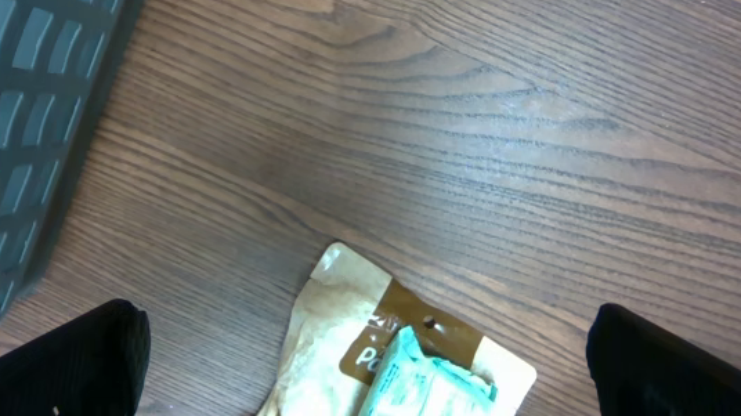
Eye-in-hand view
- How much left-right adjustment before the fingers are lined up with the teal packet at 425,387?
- 3.7 centimetres right.
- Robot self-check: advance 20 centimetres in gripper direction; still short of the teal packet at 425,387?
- No.
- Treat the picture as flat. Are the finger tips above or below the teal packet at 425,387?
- Above.
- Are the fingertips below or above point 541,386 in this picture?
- Above.
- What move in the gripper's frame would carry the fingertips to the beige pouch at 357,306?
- 0.1 centimetres left, 11.7 centimetres down, 13.1 centimetres forward.
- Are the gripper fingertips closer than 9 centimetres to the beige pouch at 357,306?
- No.
